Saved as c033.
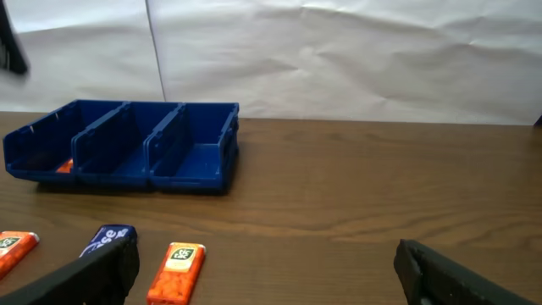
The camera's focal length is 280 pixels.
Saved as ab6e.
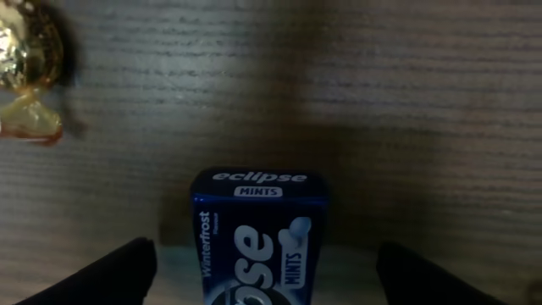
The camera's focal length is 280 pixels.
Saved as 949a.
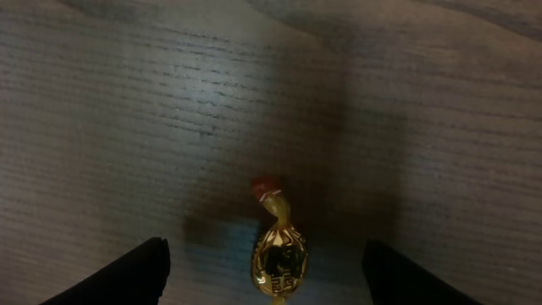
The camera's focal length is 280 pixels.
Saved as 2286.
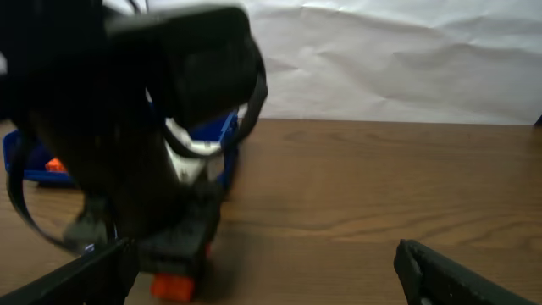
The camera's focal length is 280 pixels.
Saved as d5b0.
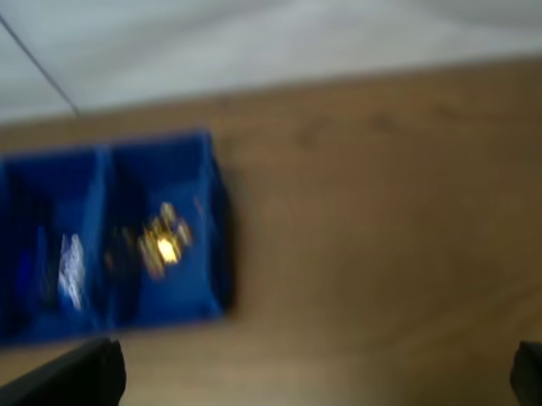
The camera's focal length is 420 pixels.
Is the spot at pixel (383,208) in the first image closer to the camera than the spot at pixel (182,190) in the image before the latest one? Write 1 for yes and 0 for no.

0

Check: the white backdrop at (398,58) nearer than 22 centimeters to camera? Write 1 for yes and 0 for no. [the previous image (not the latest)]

0

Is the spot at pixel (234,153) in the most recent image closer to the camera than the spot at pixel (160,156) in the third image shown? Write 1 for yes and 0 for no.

0

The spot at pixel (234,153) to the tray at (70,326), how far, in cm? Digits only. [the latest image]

23.5

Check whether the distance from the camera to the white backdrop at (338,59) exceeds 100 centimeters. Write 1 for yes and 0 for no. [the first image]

0

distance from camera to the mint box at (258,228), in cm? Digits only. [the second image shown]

7.4

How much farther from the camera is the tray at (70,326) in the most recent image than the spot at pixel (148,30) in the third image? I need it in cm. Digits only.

28.4

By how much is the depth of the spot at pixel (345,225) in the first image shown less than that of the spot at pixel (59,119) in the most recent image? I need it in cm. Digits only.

22.0

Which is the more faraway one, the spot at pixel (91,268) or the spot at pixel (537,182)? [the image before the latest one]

spot at pixel (537,182)

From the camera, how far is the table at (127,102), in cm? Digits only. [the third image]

10.3

